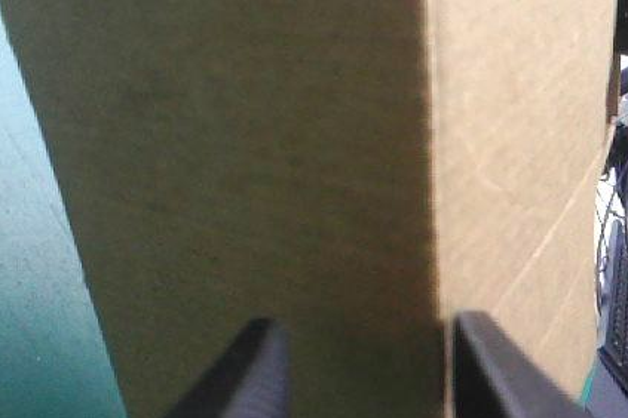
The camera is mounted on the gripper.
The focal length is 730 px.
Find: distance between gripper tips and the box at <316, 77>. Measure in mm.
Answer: Roughly 48 mm
